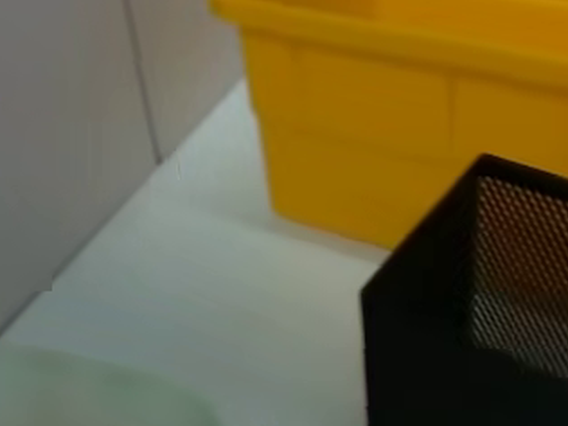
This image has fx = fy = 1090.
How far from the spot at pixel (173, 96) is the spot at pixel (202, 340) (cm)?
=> Straight line: 14.2 centimetres.
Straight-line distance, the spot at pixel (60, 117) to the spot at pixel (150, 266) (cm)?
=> Around 7.6 centimetres, point to point.
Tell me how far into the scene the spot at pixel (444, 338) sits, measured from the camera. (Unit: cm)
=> The spot at pixel (444, 338) sits about 29.0 centimetres away.
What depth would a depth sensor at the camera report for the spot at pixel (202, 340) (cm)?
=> It's about 44.0 centimetres away.
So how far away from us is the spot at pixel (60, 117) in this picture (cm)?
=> That's 45.2 centimetres.
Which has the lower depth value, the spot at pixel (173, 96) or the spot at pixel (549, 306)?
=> That would be the spot at pixel (549, 306).
